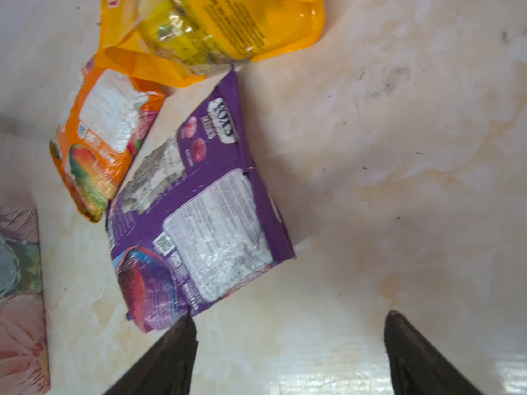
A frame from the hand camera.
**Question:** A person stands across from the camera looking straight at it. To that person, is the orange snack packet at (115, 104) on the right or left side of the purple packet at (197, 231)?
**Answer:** right

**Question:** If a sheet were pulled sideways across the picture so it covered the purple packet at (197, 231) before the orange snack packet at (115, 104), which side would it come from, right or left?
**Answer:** right

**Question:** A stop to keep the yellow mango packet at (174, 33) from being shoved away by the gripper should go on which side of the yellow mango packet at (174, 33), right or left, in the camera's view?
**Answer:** left

